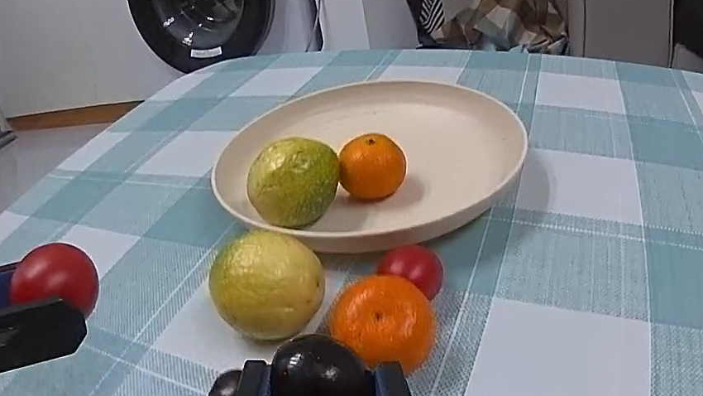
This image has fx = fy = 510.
(1) Is the green-yellow fruit at column 266, row 282's width under 9 cm?
Solution: yes
(2) Which one is more distant from the lens: the small orange at column 381, row 316 or the cream plate?
Solution: It's the cream plate.
(3) Distance from the cream plate at column 464, row 144 to the small orange at column 381, row 316? A rough figure will do.
Solution: They're about 19 cm apart.
